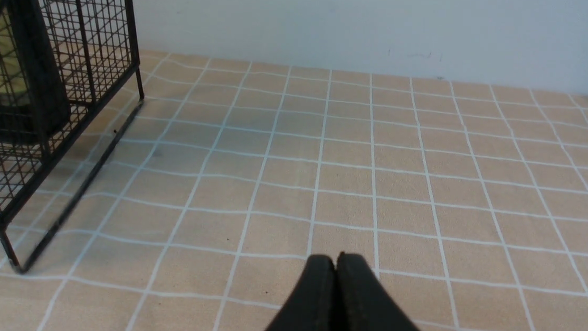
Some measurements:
depth of point (304, 100): 52.5 cm
depth order point (479, 293) vs point (550, 142) - farther: point (550, 142)
distance between point (229, 169) and the tablecloth @ (448, 178): 19.5 cm
the tablecloth @ (448, 178) camera distance: 42.6 cm
point (263, 121) vs point (568, 222) nearer: point (568, 222)
true distance point (568, 222) to point (550, 142): 12.6 cm
depth to point (229, 169): 41.9 cm
camera range to point (1, 85): 32.1 cm
